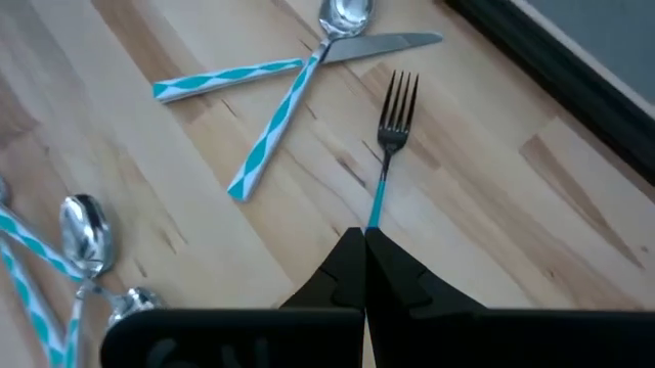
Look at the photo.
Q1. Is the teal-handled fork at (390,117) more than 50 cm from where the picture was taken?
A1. no

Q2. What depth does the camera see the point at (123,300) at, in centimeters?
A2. roughly 21.9 cm

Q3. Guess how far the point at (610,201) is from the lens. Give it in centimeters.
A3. roughly 21.4 cm

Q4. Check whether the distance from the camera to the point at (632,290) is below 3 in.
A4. no

